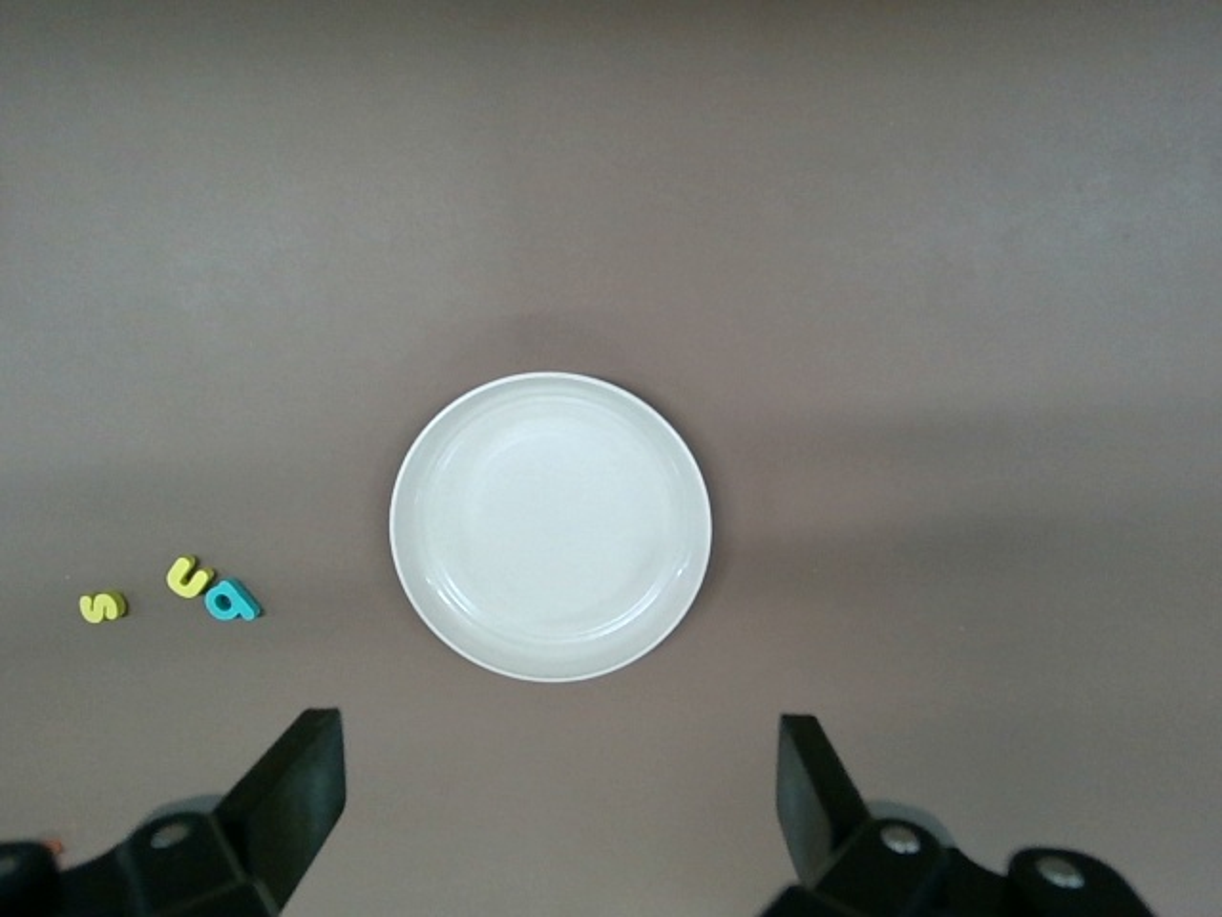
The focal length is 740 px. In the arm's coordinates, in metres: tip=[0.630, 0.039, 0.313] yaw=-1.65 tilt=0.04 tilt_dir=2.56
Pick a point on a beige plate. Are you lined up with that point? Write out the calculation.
Beige plate: pixel (550, 526)
Where the gripper would land: (604, 480)
Gap right in the picture ≈ -0.035 m
Gap up in the picture ≈ -0.030 m
Picture right, in the arm's axes = (cos(yaw), sin(yaw)) = (cos(-1.65), sin(-1.65)) = (-0.079, -0.997)
Picture up, in the arm's axes = (-sin(yaw), cos(yaw)) = (0.997, -0.079)
Move = gap right × picture right + gap up × picture up = -0.035 × (-0.079, -0.997) + (-0.030) × (0.997, -0.079) = (-0.027, 0.037) m
Goal = tip + move = (0.630, 0.039) + (-0.027, 0.037) = (0.603, 0.076) m
Length of the move = √((-0.027)² + 0.037²) = 0.046 m
Lined up (within 0.02 m)? 0.046 ≥ 0.02, so no
